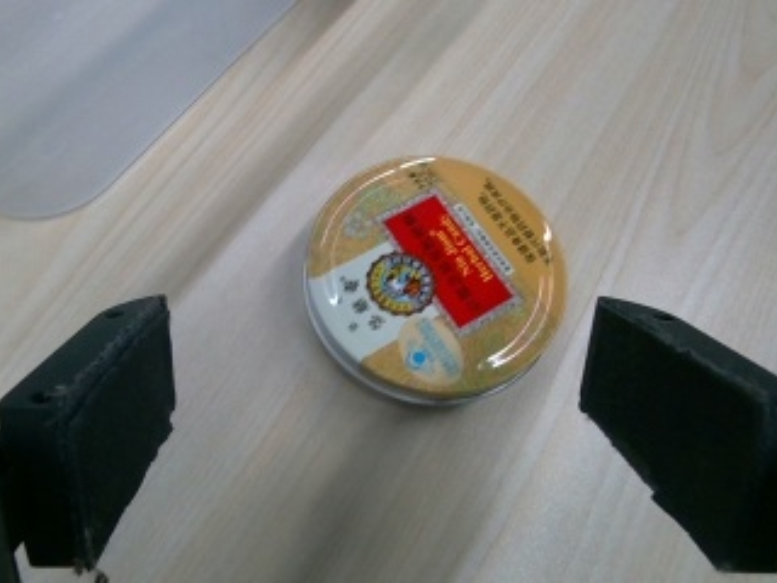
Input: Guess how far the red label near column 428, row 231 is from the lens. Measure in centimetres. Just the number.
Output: 14.5
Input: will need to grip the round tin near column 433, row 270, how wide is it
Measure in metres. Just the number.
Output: 0.069
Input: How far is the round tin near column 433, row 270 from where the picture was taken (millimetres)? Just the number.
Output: 140
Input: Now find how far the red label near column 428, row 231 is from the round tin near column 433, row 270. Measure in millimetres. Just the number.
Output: 12
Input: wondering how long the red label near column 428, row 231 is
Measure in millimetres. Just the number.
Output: 36
